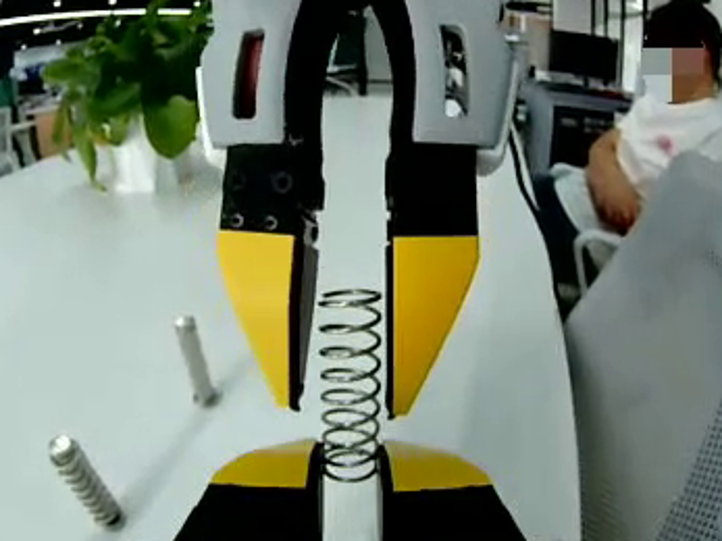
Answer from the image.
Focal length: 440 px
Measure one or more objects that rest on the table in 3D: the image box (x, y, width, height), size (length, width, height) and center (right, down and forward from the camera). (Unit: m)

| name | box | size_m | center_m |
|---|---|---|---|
| metal screw | [50, 435, 73, 94] | [0.016, 0.007, 0.056] | [-0.119, 0.099, 0.151] |

